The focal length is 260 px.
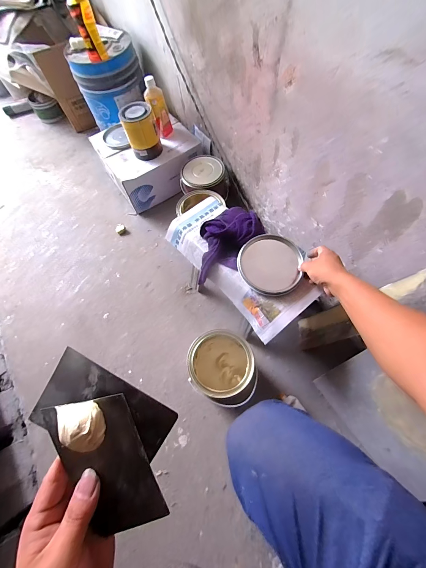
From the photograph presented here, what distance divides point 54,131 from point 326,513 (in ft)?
5.92

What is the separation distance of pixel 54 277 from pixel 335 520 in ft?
3.32

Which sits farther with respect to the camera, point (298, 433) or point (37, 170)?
point (37, 170)

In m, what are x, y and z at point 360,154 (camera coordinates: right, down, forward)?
(0.279, -0.244, 0.483)

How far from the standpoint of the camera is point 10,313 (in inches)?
34.69

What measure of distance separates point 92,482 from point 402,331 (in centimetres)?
40.4

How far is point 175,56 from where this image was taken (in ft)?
2.76

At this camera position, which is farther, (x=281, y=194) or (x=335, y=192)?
(x=281, y=194)

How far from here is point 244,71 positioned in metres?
0.63

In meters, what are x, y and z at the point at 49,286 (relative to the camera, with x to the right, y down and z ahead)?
(-0.587, 0.009, 0.918)

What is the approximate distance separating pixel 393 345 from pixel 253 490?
30.4 cm

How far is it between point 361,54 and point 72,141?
1.37m

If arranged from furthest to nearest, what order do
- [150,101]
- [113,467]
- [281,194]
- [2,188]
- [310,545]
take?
[2,188], [150,101], [281,194], [310,545], [113,467]

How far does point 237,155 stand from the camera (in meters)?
0.85

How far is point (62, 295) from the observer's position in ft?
2.92

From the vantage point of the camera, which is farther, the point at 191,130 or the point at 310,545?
the point at 191,130

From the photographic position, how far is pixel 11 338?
83.7 centimetres

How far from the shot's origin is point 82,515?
0.22 m

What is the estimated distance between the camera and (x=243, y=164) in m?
0.85

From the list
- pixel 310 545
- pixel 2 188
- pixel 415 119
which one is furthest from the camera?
pixel 2 188

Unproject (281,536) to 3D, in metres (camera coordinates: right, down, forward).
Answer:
(0.096, 0.353, 0.357)

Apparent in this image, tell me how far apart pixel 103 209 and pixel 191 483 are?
40.82 inches

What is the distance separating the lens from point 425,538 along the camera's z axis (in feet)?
0.97
